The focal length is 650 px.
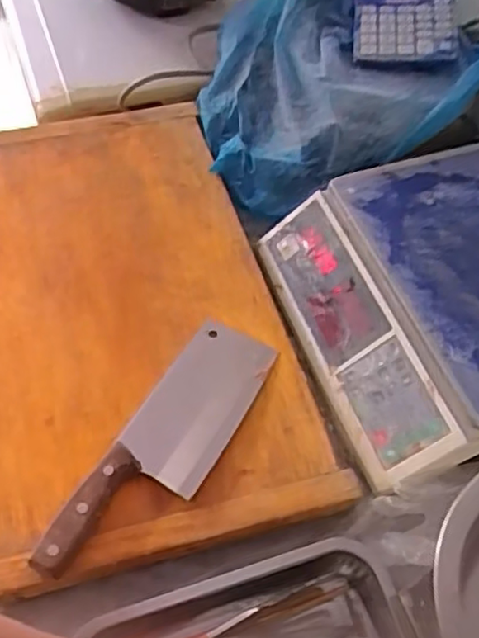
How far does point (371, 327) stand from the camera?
0.679 meters

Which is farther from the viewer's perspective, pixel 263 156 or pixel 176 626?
pixel 263 156

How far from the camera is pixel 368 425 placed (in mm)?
652

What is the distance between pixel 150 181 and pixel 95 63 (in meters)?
0.532

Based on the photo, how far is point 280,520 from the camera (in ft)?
1.941

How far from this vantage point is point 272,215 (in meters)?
0.831

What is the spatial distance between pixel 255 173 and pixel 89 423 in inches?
14.71

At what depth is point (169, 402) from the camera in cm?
63.7

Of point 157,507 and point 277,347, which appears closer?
point 157,507

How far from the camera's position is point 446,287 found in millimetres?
670

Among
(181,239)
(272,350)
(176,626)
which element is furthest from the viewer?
(181,239)

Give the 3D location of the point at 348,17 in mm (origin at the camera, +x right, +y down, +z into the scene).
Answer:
(135, -372, 834)

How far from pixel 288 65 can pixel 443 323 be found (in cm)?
38.8

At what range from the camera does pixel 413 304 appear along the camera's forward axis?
0.658 m

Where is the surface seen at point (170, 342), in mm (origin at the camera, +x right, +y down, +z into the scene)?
(-74, 25, 696)

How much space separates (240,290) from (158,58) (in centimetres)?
55.1

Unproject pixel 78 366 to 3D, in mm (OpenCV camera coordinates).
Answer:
(-166, 50, 666)

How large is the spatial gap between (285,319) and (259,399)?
0.446 feet

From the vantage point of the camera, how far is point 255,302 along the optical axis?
2.418ft

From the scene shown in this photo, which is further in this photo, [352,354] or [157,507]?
[352,354]

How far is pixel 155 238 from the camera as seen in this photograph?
770 mm

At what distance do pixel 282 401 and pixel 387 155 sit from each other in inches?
12.55

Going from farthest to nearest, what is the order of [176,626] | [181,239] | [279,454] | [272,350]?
[181,239] → [272,350] → [279,454] → [176,626]
